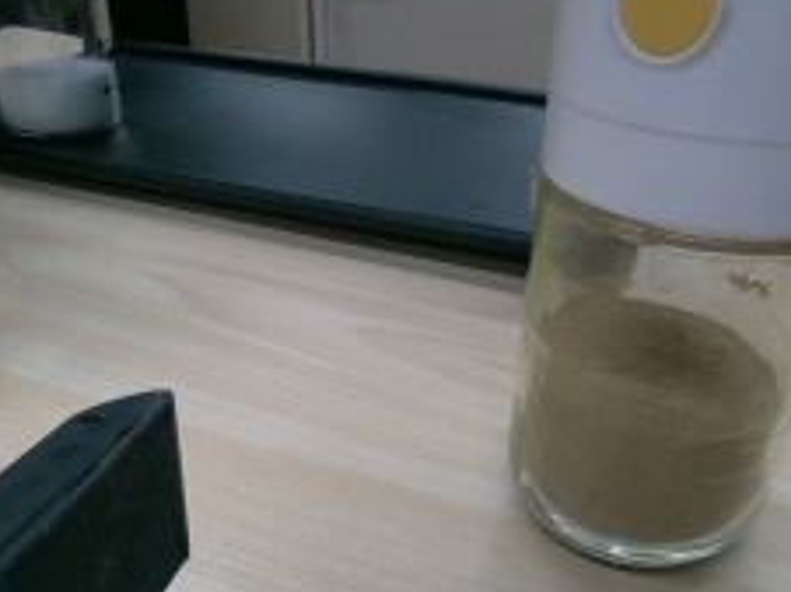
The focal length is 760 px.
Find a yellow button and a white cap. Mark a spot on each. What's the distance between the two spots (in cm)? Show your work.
Yellow button: at (666, 1), depth ~ 10.5 cm
White cap: at (743, 64), depth ~ 10.5 cm
Difference across the image ~ 1.4 cm
Depth difference = 10.5 - 10.5 = 0.0 cm
Total distance = sqrt(difference across the image**2 + depth difference**2) = sqrt(1.4**2 + 0.0**2) = 1.4 cm
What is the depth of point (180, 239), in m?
0.305
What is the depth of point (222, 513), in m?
0.181
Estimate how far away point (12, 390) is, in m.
0.219
